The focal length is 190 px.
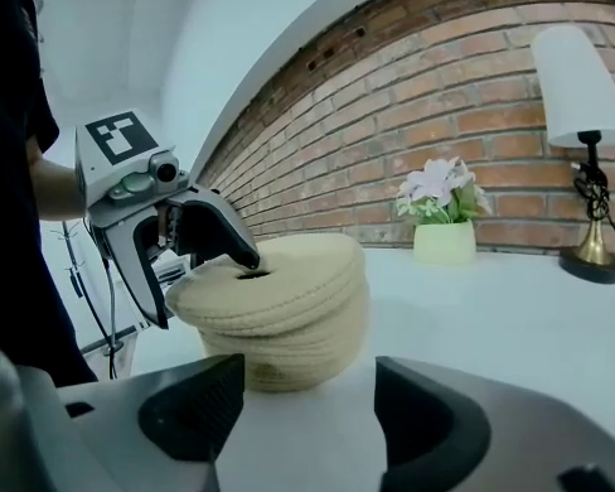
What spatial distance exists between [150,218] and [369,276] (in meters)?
0.349

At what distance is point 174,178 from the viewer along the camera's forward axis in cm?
15.7

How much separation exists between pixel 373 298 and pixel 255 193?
2.935 feet

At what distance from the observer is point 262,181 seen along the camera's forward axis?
913 mm

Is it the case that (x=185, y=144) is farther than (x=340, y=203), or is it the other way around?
(x=185, y=144)

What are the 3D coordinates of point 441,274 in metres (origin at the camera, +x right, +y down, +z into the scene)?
(0.235, 0.045, 0.291)

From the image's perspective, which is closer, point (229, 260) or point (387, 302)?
point (229, 260)

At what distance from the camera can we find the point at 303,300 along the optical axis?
11.6cm

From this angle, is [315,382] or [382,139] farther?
[382,139]

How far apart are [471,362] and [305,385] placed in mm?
145

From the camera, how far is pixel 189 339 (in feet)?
0.796

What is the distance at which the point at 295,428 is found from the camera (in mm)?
100

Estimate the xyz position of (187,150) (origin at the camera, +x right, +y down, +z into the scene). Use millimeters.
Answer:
(-949, -781, 1309)

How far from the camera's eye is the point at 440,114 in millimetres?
338

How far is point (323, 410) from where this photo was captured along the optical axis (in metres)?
0.111

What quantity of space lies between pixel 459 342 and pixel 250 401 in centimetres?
20.2

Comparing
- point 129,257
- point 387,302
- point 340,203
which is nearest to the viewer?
point 129,257

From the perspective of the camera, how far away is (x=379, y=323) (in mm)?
206

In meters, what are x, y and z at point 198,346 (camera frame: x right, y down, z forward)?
(-0.154, 0.138, 0.222)

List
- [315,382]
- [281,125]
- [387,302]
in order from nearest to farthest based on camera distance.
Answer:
[315,382], [387,302], [281,125]

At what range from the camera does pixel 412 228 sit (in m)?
0.463

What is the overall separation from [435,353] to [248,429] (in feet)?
0.562

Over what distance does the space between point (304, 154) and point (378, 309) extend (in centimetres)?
61.4
